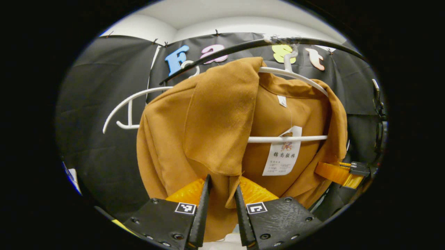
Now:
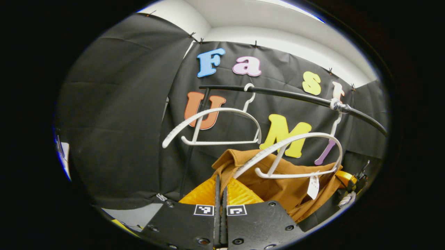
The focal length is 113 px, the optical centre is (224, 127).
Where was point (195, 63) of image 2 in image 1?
[165, 66]
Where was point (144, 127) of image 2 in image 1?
[133, 137]
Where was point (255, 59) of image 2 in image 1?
[219, 45]
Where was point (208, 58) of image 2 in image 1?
[174, 58]
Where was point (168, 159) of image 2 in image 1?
hidden
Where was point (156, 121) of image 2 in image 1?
hidden
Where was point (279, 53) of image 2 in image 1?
[242, 34]
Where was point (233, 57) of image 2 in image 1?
[197, 50]
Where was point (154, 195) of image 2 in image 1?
hidden
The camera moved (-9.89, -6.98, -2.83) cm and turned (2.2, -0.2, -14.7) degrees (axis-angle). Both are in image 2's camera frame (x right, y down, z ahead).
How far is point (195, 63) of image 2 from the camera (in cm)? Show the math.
Same point in image 1: (165, 66)
Lens distortion: too large to triangulate
Depth by eye ≈ 75.1 cm
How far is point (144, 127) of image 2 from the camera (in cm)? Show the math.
Same point in image 1: (133, 137)
Lens distortion: too large to triangulate
Depth by eye ≈ 63.3 cm
